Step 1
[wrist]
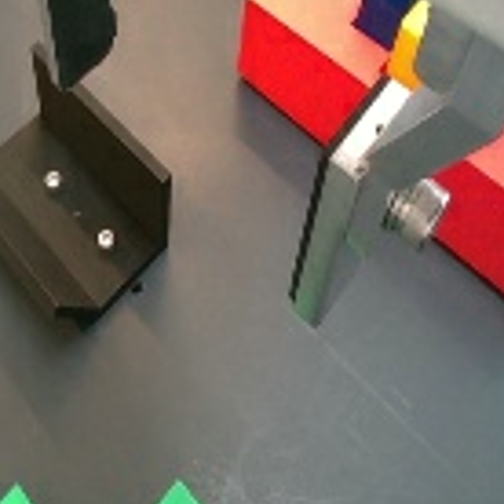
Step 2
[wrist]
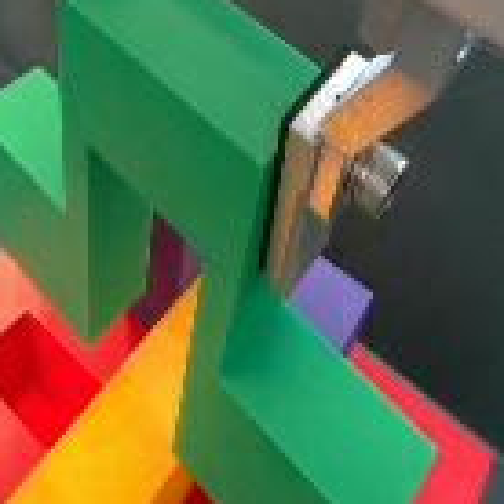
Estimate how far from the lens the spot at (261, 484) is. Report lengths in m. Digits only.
0.152
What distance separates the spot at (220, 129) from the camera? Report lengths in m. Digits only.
0.110
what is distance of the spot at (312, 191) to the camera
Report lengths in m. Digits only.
0.109
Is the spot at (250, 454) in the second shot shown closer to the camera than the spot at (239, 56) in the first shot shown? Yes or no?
yes
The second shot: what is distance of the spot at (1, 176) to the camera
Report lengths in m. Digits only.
0.181
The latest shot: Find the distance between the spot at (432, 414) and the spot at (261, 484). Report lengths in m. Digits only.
0.148
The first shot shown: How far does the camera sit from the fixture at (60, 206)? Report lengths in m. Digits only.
0.344
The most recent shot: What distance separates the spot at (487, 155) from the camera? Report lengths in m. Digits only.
0.314
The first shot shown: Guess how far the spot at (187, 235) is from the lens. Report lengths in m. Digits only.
0.358
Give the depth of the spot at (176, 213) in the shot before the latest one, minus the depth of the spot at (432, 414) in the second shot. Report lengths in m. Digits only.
0.088
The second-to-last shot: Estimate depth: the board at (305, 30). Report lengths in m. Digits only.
0.375
